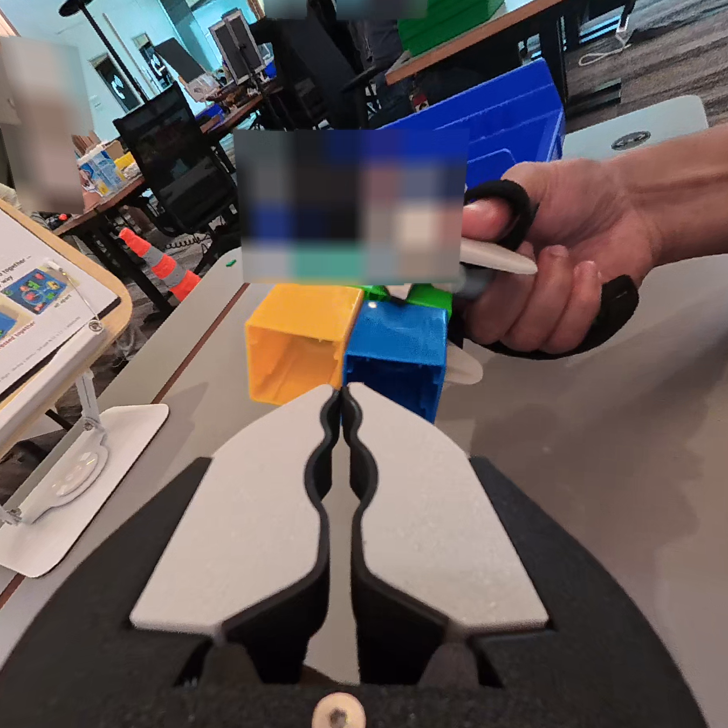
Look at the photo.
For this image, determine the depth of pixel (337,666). 220 millimetres
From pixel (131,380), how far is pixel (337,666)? 555 millimetres
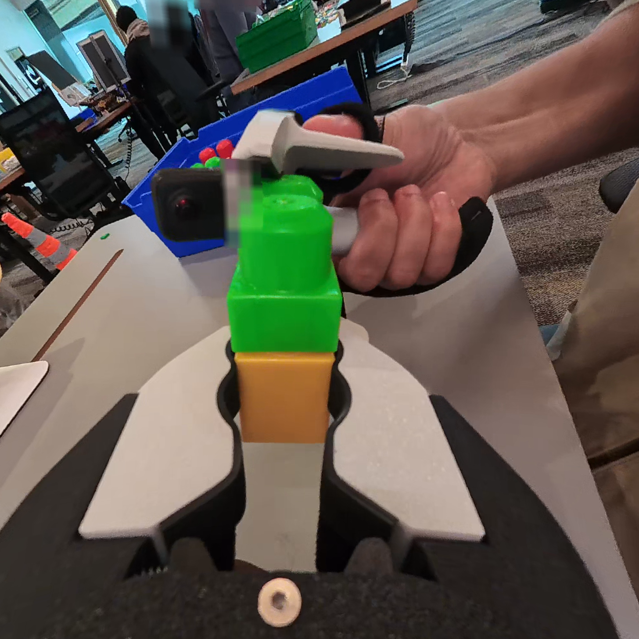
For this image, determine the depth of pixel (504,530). 62 millimetres
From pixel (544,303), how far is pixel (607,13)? 2537 millimetres
